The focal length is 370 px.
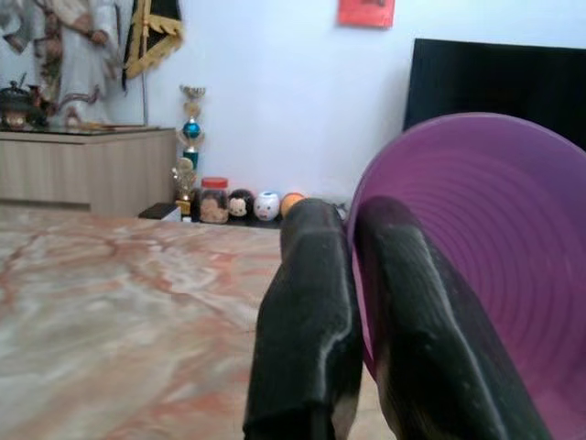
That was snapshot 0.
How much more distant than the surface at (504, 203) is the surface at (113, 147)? Taking the surface at (504, 203) as the reference, the surface at (113, 147) is farther away by 0.88 metres.
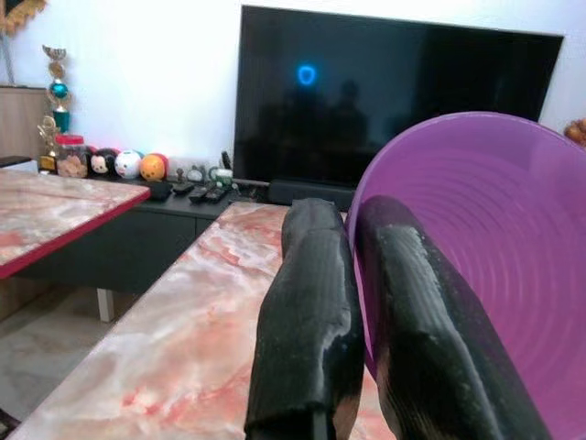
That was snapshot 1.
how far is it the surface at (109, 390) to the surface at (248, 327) distance from the surface at (109, 390) to the surface at (248, 327) is roughly 0.15 metres
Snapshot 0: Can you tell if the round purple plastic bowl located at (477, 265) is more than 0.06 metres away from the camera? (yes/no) Yes.
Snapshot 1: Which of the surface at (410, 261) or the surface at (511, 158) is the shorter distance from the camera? In the depth comparison of the surface at (410, 261) and the surface at (511, 158), the closer one is the surface at (410, 261).
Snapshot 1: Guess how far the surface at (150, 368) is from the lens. From the lens, the surface at (150, 368) is about 0.34 metres away.
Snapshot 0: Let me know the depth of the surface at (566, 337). The estimated depth of the surface at (566, 337) from the camera is 0.11 metres.
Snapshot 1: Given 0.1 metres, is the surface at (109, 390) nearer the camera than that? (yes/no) No.
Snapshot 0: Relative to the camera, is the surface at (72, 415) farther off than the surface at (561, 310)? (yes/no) Yes.
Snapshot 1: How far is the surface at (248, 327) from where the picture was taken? Seen from the camera, the surface at (248, 327) lies at a depth of 0.42 metres.
